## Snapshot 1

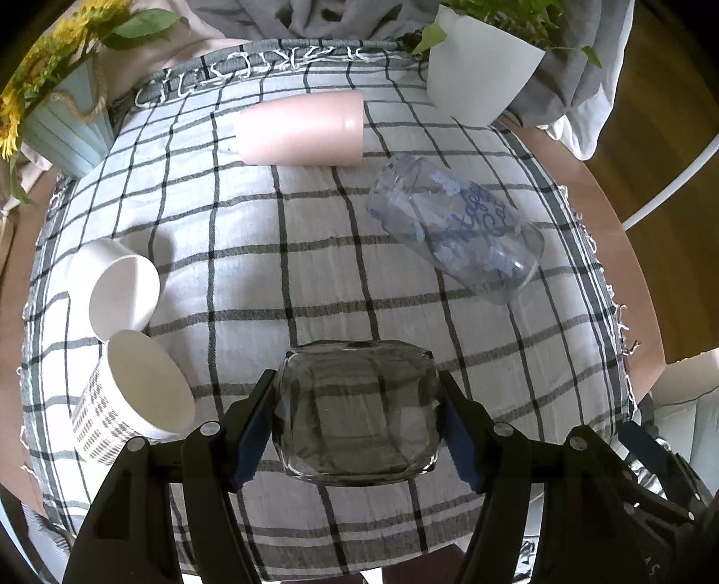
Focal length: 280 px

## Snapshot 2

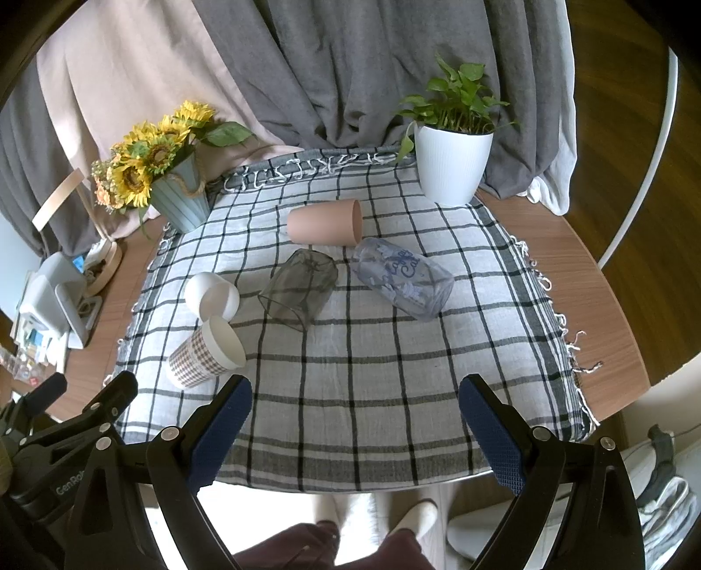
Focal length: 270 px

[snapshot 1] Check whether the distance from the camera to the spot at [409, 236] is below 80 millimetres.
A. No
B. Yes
A
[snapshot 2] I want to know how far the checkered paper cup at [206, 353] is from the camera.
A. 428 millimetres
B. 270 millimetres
B
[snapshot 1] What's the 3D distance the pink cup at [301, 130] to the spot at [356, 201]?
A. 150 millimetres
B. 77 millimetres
B
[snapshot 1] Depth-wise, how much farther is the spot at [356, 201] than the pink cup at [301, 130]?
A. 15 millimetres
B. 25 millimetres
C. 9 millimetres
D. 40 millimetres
D
